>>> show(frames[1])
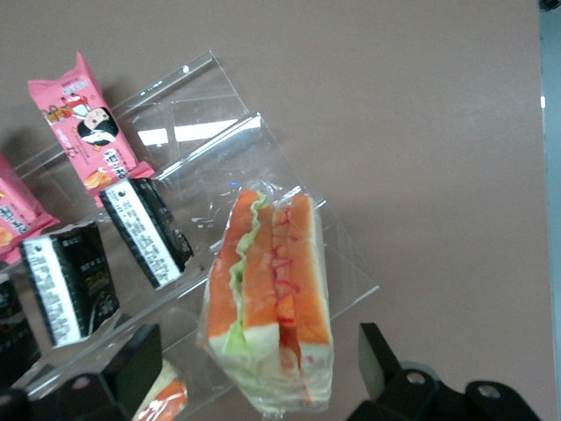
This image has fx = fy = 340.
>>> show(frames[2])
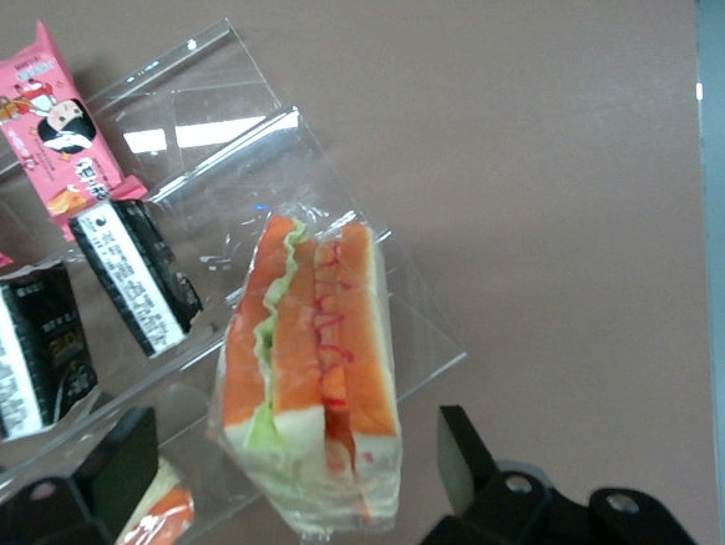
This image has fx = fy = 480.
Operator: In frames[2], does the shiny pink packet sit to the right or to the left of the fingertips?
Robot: Left
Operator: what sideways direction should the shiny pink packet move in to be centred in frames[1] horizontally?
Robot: Right
